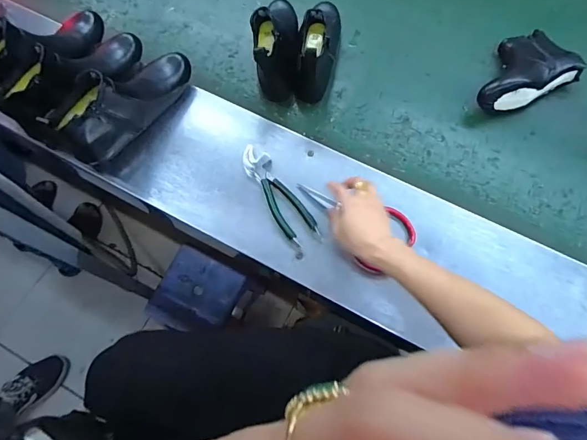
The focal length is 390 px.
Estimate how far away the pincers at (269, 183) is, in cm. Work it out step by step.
Edge pixels: (252, 145), (311, 231)
Physical size ≈ 17.3 cm
Size in pixels = √((311 − 252)² + (231 − 145)²) = 104 px
Depth = focal length × physical size ÷ size in pixels = 390 × 17.3 ÷ 104 = 64.9 cm
